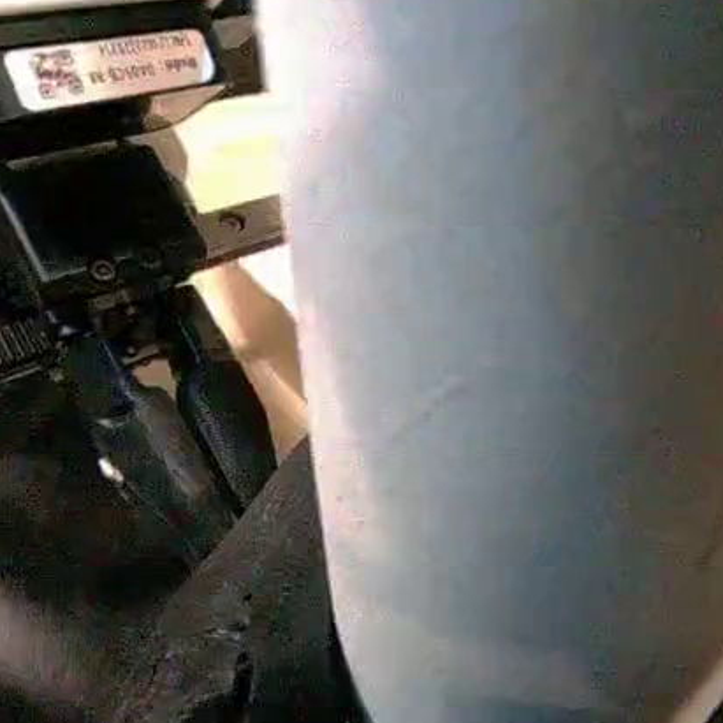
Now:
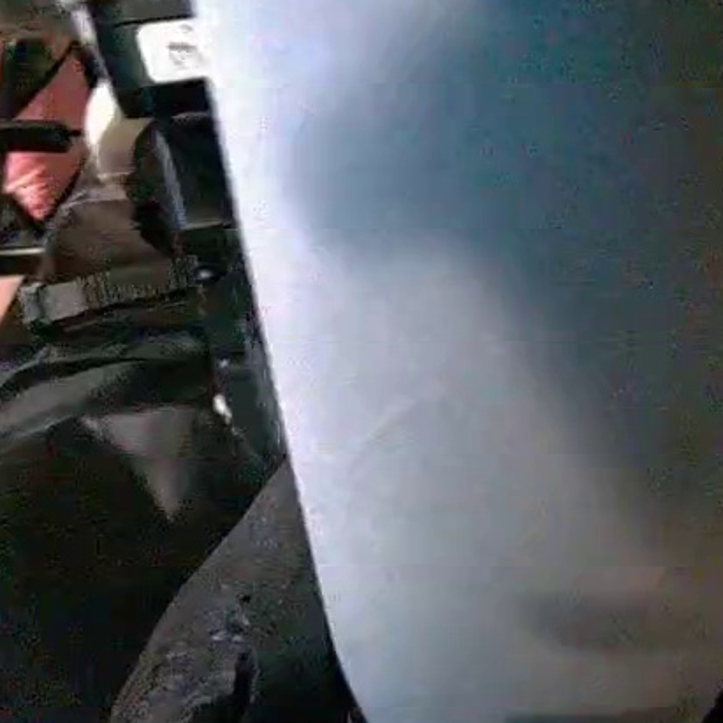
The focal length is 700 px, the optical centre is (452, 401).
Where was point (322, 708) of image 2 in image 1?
on the gripper
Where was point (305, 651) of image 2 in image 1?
on the gripper
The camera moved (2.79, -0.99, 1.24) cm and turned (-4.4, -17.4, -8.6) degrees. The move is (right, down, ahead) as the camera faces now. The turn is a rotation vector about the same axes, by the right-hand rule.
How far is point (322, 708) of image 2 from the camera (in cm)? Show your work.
In image 1: it moves with the camera, so can't triangulate
Depth ~ 6.9 cm
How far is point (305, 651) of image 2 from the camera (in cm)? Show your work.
In image 1: it moves with the camera, so can't triangulate
Depth ~ 6.9 cm
